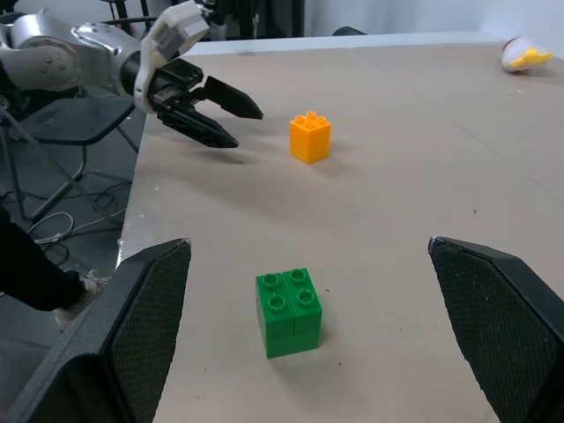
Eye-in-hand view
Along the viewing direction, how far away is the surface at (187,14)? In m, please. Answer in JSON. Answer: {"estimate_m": 0.303}
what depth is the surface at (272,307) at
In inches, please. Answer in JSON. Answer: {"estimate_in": 6.9}
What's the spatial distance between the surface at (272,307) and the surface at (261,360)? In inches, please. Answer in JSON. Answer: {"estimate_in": 1.6}
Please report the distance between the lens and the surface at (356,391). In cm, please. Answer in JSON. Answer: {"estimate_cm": 18.1}
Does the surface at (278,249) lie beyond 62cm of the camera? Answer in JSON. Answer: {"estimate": false}
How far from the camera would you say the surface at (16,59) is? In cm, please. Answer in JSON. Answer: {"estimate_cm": 31.7}
